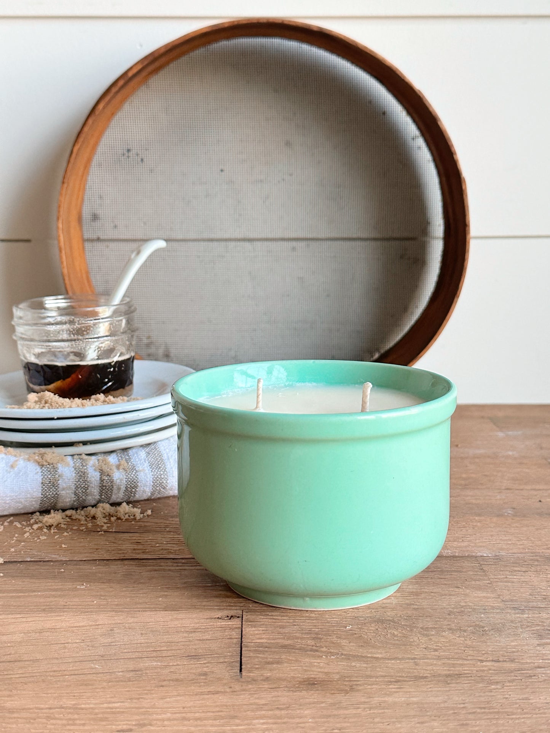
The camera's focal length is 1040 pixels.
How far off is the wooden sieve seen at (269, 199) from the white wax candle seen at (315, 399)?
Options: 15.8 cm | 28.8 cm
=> 28.8 cm
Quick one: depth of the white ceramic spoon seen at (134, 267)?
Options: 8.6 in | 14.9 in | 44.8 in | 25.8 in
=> 25.8 in
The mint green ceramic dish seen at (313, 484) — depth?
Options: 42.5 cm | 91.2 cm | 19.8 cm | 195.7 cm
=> 42.5 cm
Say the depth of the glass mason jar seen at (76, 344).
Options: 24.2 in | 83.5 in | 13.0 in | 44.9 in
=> 24.2 in
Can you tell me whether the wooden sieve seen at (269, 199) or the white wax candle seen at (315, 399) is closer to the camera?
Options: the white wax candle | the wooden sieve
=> the white wax candle
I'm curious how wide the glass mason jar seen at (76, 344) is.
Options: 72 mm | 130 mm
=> 72 mm
